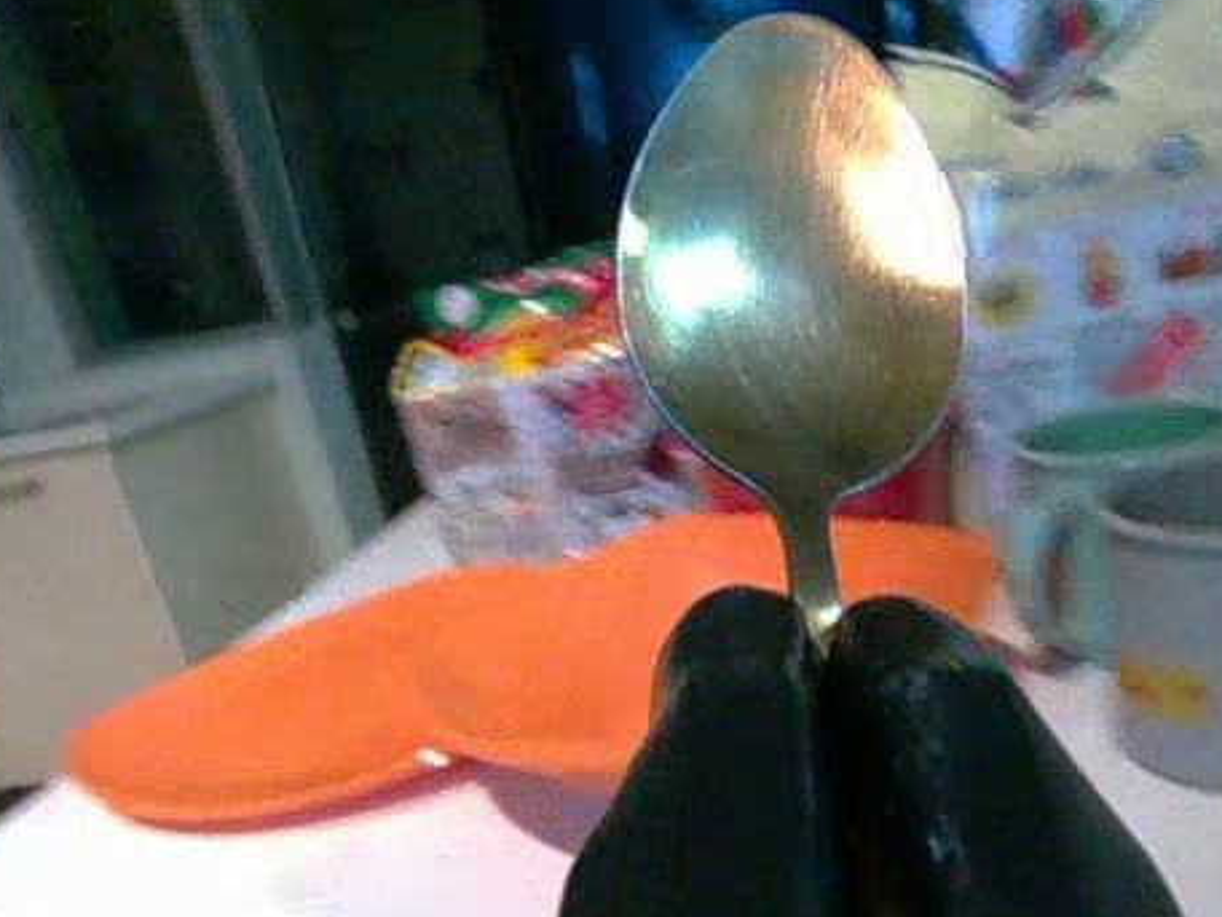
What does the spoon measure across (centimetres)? 4.2 centimetres
